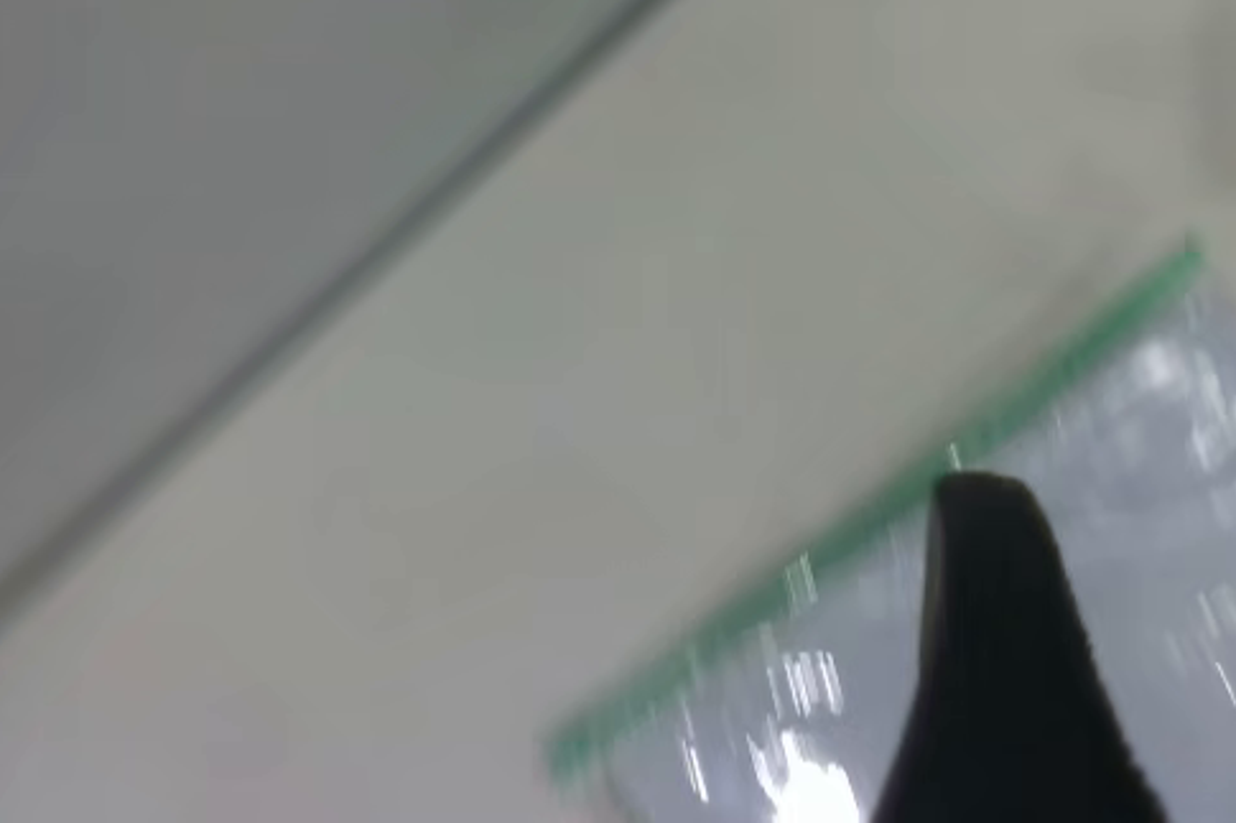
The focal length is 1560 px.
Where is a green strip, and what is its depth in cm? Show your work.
Location: (635, 701)
Edges: (548, 767), (1202, 259)
Size in the image = sqrt((1202 - 548)**2 + (767 - 259)**2) = 828 px
True size ~ 32.1 cm
Depth = focal length * true size / size in the image = 1560 * 32.1 / 828 = 60.5 cm
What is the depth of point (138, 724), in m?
0.54
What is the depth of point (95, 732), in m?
0.54
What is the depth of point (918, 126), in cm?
65.1
